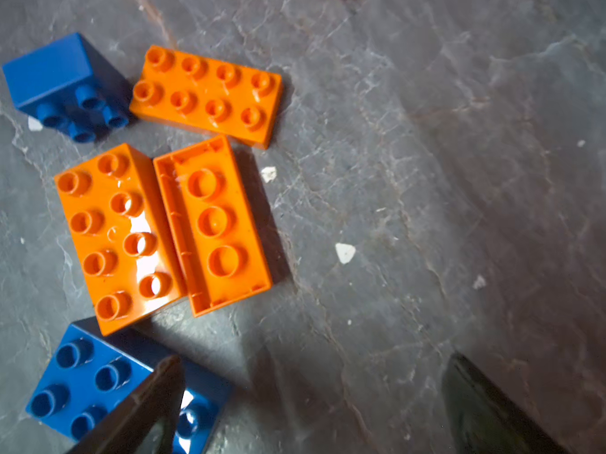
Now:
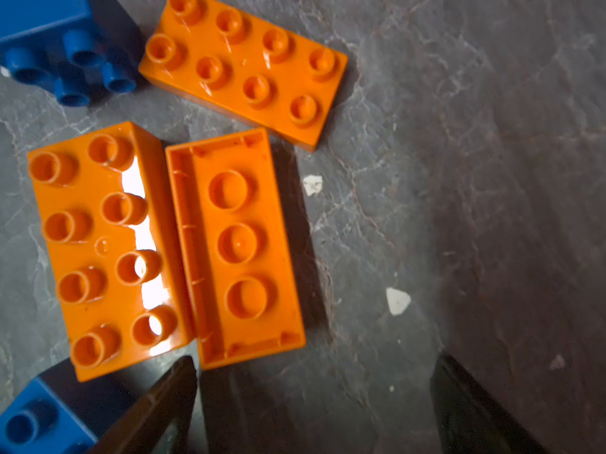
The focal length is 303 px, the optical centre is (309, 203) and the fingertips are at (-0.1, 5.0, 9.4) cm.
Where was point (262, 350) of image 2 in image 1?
[239, 297]
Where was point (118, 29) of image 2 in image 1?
[112, 82]
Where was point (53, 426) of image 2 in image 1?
[91, 354]
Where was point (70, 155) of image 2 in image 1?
[85, 172]
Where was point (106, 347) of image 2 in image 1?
[120, 304]
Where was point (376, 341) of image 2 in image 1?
[332, 287]
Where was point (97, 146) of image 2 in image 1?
[104, 162]
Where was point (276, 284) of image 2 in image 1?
[246, 249]
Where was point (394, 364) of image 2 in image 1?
[348, 302]
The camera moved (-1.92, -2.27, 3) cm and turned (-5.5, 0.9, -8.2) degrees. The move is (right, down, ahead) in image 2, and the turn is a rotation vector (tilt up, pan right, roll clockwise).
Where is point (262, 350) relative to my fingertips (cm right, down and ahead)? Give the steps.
Same point in image 1: (239, 297)
Lens distortion: small
Without the rotation = (239, 297) rotated by (5.5, -0.9, 8.2) degrees = (225, 255)
Parallax in y = 255 − 350 = -95 px
Pixels from centre = 255 − 203 = 52 px
Depth = (focal length × move down − pixels from centre × move ahead) / parallax = (303 × (-2.27) − 52 × 3) / (-95) = (-687.81 − 156) / (-95) = -843.81 / (-95) = 8.9 cm
Right of the camera ≈ -1.4 cm
Down from the camera ≈ 4.1 cm
Offset = (right, down, depth) − fingertips = (-1.4, 4.1, 8.9) − (-0.1, 5.0, 9.4) = (-1.3, -0.9, -0.5) cm
Between the fingers? maybe
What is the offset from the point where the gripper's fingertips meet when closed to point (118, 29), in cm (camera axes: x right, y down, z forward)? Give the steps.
Same point in image 1: (112, 82)
Lens distortion: small
Without the rotation = (112, 82) rotated by (5.5, -0.9, 8.2) degrees = (118, 16)
Parallax in y = 16 − 29 = -13 px
Pixels from centre = 16 − 203 = -187 px
Depth = (focal length × move down − pixels from centre × move ahead) / parallax = (303 × (-2.27) − (-187) × 3) / (-13) = (-687.81 − (-561)) / (-13) = -126.81 / (-13) = 9.8 cm
Right of the camera ≈ -6.2 cm
Down from the camera ≈ -5.2 cm
Offset = (right, down, depth) − fingertips = (-6.2, -5.2, 9.8) − (-0.1, 5.0, 9.4) = (-6.1, -10.2, 0.4) cm
Between the fingers? no
